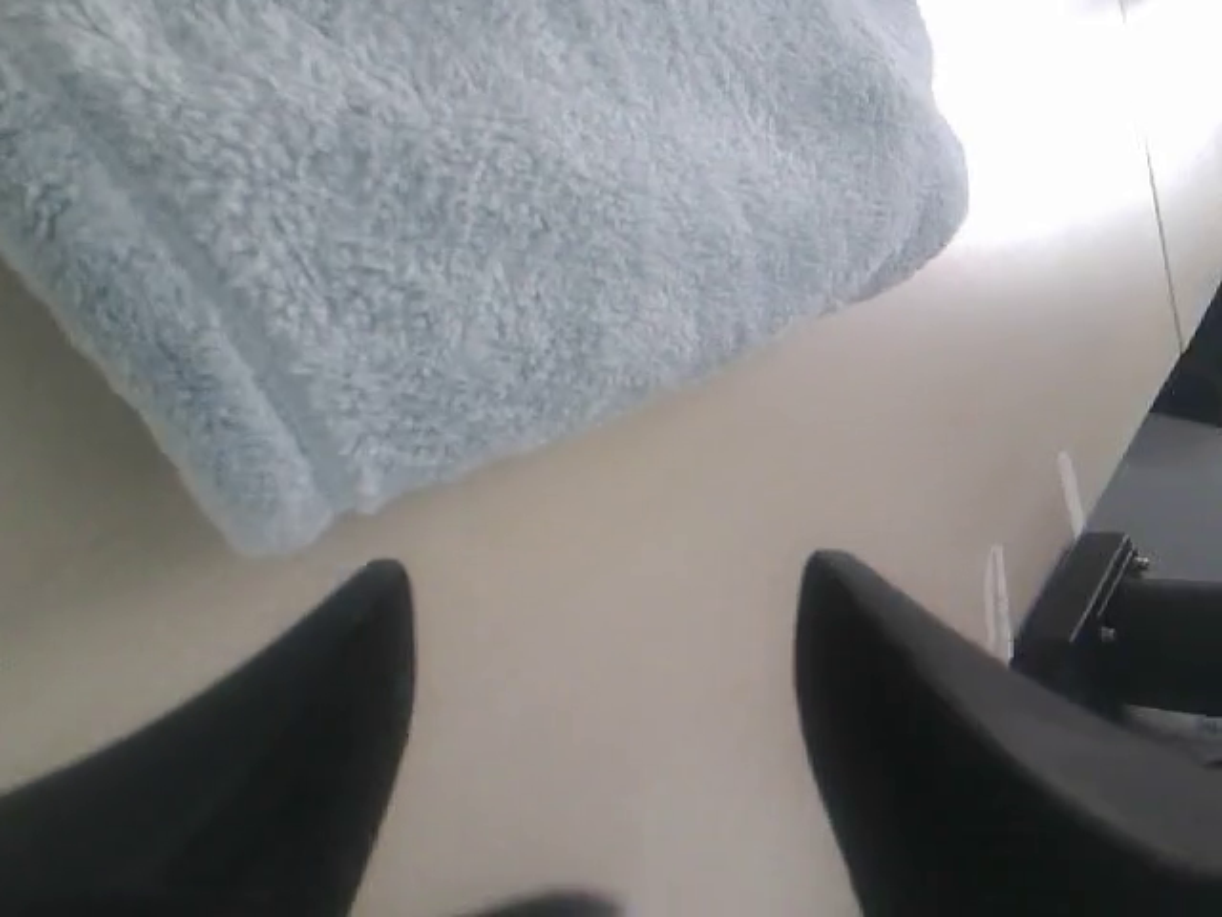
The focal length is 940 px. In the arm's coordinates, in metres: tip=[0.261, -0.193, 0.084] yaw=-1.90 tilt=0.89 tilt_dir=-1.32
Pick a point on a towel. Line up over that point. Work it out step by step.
Towel: pixel (457, 230)
Where the gripper would land: (257, 602)
Error right in the picture ≈ 0.010 m
Error up in the picture ≈ 0.069 m
Picture right, in the arm's axes = (cos(yaw), sin(yaw)) = (cos(-1.90), sin(-1.90)) = (-0.323, -0.946)
Picture up, in the arm's axes = (-sin(yaw), cos(yaw)) = (0.946, -0.323)
Move = error right × picture right + error up × picture up = 0.010 × (-0.323, -0.946) + 0.069 × (0.946, -0.323) = (0.062, -0.032) m
Goal = tip + move = (0.261, -0.193) + (0.062, -0.032) = (0.323, -0.225) m
Distance to move = √(0.062² + (-0.032)²) = 0.070 m
Lined up to begin with (within 0.02 m)? 0.070 ≥ 0.02, so no
